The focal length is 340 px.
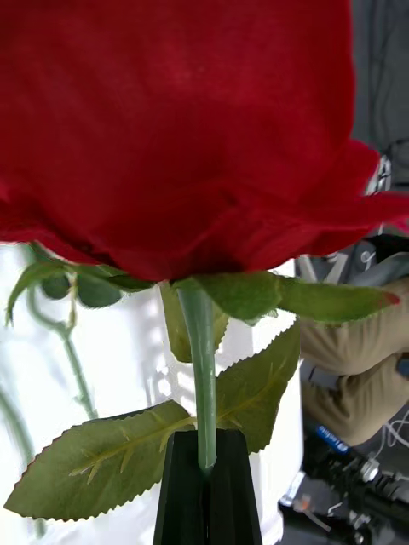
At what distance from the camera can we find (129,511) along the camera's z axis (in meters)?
0.306

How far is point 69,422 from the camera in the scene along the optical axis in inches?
10.43

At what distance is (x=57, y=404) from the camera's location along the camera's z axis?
0.844 feet

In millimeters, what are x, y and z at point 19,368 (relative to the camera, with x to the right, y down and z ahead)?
(-129, 68, 237)

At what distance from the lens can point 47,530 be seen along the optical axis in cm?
26.1

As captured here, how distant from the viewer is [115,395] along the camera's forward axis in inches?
11.28

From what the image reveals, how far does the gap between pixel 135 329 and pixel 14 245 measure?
0.384 ft

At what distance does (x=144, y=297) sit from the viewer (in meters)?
0.291

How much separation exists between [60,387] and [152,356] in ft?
0.265

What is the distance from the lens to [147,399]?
12.07 inches

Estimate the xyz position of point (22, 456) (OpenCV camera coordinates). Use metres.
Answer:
(-0.132, 0.136, 0.247)

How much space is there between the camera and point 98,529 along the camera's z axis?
11.27 inches

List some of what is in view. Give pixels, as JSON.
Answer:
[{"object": "red rose", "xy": [178, 128]}]

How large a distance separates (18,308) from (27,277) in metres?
0.025
